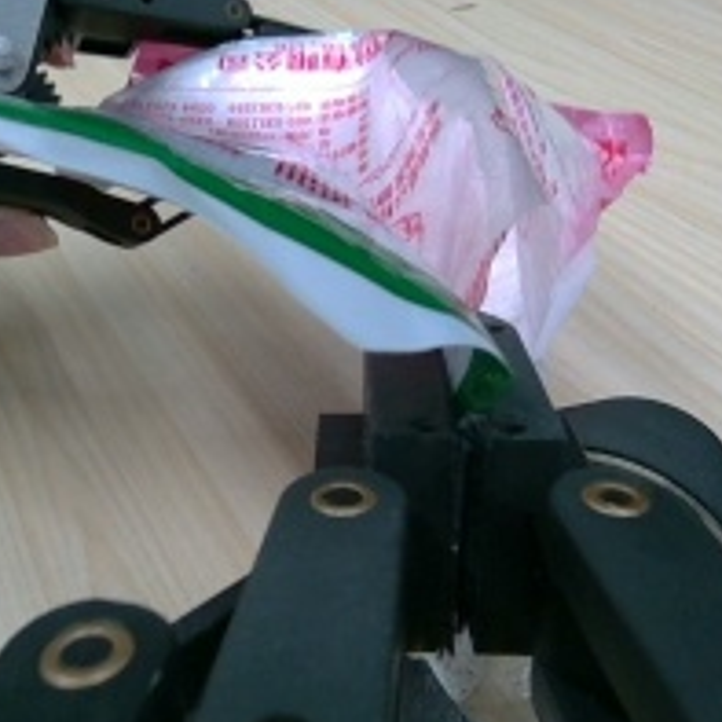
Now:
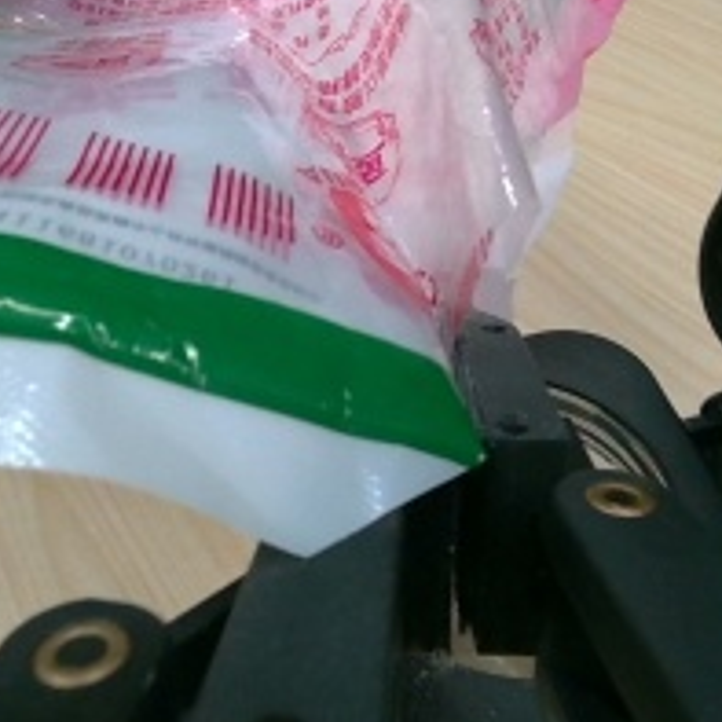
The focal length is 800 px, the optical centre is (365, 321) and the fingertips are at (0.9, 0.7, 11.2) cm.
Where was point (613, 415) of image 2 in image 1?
[682, 487]
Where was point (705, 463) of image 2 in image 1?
out of view
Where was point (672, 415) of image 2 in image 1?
out of view
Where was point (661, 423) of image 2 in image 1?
out of view
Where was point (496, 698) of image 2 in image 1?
out of view
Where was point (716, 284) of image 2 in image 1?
out of view
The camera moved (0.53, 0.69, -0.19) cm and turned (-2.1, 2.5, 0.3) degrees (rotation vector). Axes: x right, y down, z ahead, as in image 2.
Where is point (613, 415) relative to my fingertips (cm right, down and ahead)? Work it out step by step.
Same point in image 1: (682, 487)
Lens distortion: small
With the camera's turn undone = (682, 487) rotated by (2.1, -2.5, -0.3) degrees = (641, 453)
Disparity in y = 453 − 415 = 38 px
Pixels from centre = 453 − 321 = 132 px
Depth = (focal length × move down − pixels from centre × move ahead) / disparity = (800 × 0.69 − 132 × (-0.19)) / 38 = (552 − (-25.08)) / 38 = 577.08 / 38 = 15.2 cm
Right of the camera = (x − centre x) × depth / focal length = (613 − 365) × 15.2 / 800 = 4.7 cm
Down from the camera = (y − centre y) × depth / focal length = (415 − 321) × 15.2 / 800 = 1.8 cm
Offset = (right, down, depth) − fingertips = (4.7, 1.8, 15.2) − (0.9, 0.7, 11.2) = (3.8, 1.1, 4.0) cm
Between the fingers? no
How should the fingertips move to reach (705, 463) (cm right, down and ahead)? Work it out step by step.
Same point in image 1: out of view, so can't triangulate
Depth ≈ 14.3 cm
Right of the camera = (x − centre x) × depth / focal length = (705 − 365) × 14.3 / 800 = 6.1 cm
Down from the camera = (y − centre y) × depth / focal length = (463 − 321) × 14.3 / 800 = 2.5 cm
Offset = (right, down, depth) − fingertips = (6.1, 2.5, 14.3) − (0.9, 0.7, 11.2) = (5.2, 1.8, 3.1) cm
Between the fingers? no
